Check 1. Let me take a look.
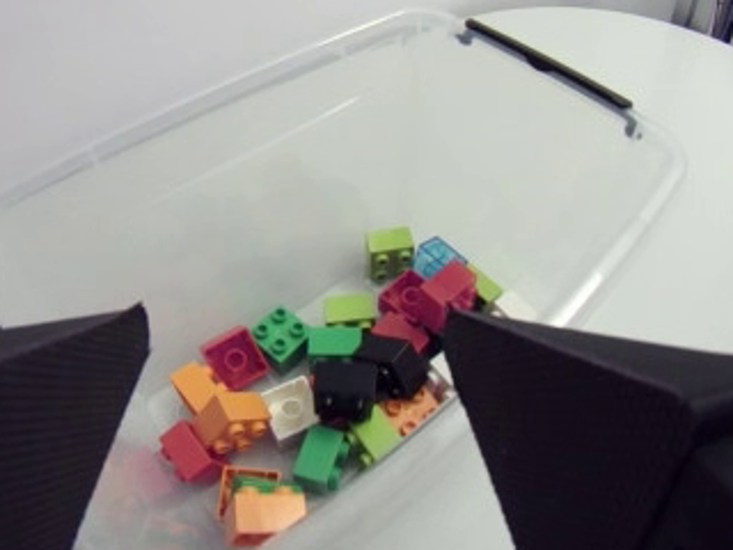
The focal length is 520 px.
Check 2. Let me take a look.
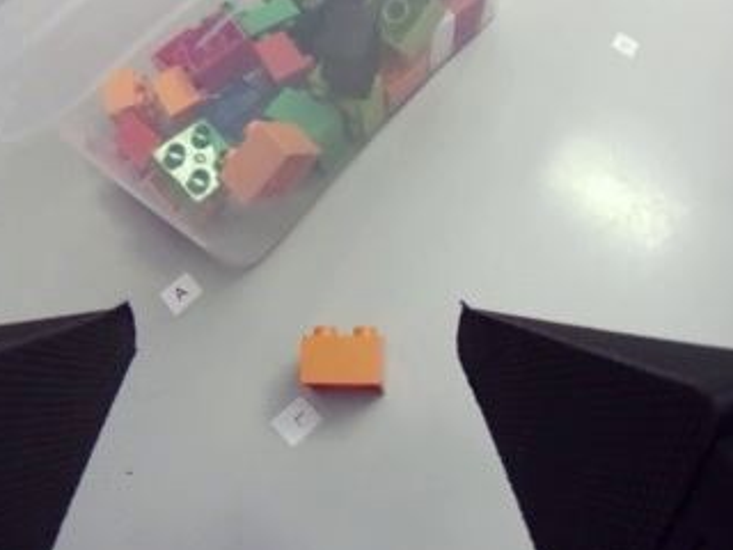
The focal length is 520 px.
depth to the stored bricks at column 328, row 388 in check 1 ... 267mm
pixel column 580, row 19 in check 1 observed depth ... 673mm
